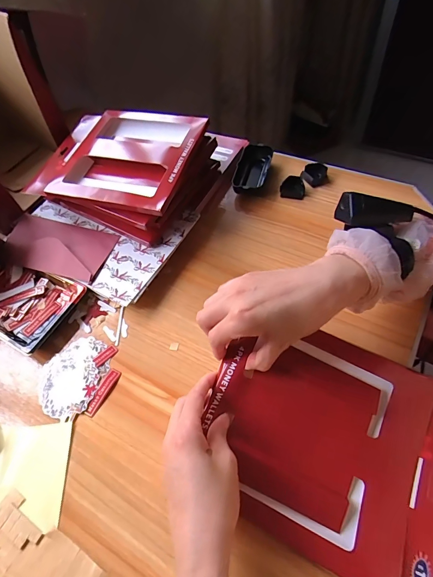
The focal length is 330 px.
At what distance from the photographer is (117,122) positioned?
0.539m

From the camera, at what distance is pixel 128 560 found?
0.995 feet

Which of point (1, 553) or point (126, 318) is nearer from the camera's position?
point (1, 553)

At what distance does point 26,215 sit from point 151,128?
0.247 meters

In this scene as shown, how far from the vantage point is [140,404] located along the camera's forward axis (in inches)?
14.98

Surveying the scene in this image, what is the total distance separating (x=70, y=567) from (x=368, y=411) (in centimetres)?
32.1

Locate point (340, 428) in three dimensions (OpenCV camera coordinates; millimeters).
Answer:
(124, 140, 326)

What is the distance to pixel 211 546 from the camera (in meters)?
0.234

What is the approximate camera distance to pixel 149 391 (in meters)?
0.388

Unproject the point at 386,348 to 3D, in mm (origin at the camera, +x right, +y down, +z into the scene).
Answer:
(199, 70, 383)

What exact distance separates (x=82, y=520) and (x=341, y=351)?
31.1 centimetres

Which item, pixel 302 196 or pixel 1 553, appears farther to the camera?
pixel 302 196

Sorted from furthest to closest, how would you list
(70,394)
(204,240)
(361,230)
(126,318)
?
(204,240), (126,318), (70,394), (361,230)

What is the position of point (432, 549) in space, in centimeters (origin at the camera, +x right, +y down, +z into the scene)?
(18.7, 22.6, 28.4)

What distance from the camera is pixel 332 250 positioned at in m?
0.326

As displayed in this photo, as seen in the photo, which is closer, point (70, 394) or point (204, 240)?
point (70, 394)

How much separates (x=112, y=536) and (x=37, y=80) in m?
0.607

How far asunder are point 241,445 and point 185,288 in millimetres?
218

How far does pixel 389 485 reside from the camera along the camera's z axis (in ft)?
1.006

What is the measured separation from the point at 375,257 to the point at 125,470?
32.7 cm

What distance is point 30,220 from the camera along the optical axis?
0.531m

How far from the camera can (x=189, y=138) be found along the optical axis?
0.494 meters

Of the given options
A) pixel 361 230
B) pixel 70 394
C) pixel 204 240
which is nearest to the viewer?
pixel 361 230
